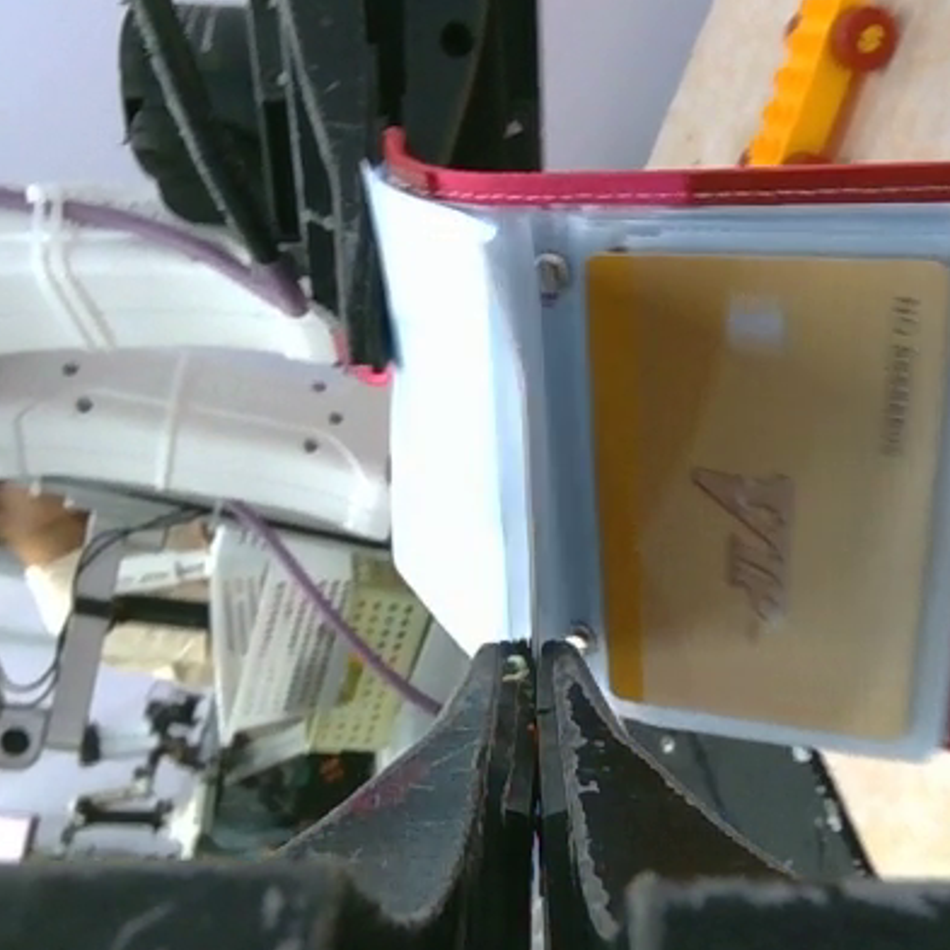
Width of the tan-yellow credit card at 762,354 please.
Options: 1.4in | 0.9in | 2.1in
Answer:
2.1in
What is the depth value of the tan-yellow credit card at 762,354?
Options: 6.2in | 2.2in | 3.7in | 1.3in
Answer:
6.2in
